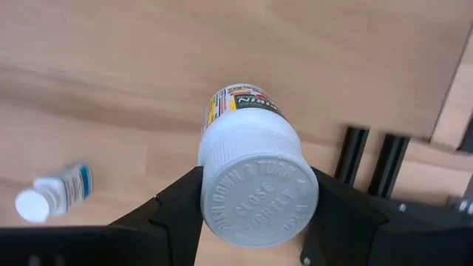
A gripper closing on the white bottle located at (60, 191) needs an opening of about 5.2 cm.
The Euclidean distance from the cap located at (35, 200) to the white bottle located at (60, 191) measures 2.5 cm.
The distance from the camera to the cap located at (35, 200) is 27.1 cm.
